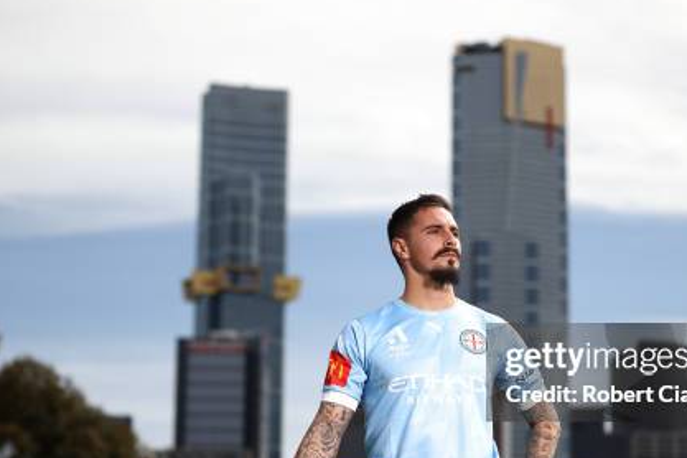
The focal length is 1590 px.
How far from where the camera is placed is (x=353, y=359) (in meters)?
8.44

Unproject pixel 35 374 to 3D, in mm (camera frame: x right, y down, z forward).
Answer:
(-9617, 4557, 49855)

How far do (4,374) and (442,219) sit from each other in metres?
43.0

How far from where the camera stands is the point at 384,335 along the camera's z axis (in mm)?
8464

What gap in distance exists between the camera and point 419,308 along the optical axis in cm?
859

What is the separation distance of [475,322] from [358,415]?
299 cm

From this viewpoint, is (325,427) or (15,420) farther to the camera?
(15,420)

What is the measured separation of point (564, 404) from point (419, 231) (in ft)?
7.40

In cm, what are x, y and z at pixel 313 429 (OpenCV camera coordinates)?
(-16, 107, 847)

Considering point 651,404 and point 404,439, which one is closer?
point 404,439

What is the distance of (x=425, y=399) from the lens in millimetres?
8279

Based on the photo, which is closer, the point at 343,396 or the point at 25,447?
the point at 343,396

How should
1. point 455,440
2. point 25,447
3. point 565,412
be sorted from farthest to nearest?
point 25,447, point 565,412, point 455,440

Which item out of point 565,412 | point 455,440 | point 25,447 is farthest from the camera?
point 25,447

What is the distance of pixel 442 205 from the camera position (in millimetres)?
8523

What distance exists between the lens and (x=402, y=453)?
826cm

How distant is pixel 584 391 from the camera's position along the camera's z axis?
10.5 m

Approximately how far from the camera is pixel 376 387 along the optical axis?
841 cm

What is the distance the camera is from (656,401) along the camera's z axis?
11.0m

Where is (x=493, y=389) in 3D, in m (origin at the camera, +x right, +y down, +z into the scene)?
(0.82, 0.88, 8.66)

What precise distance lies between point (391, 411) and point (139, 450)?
44.2 metres

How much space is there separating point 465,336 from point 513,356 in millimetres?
327

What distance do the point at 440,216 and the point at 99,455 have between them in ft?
136
